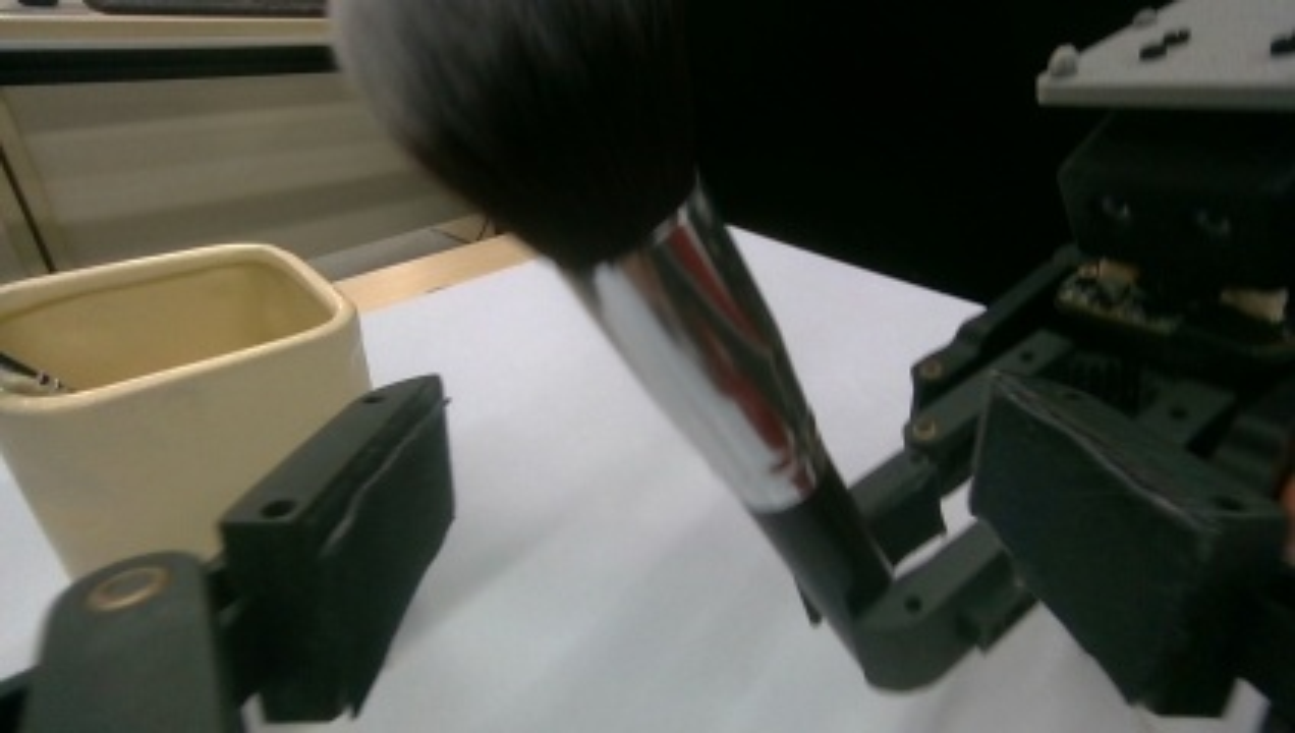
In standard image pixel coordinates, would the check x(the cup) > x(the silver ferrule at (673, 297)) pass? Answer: no
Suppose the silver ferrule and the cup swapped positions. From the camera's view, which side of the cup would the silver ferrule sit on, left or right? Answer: left
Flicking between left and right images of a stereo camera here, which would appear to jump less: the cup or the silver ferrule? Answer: the cup
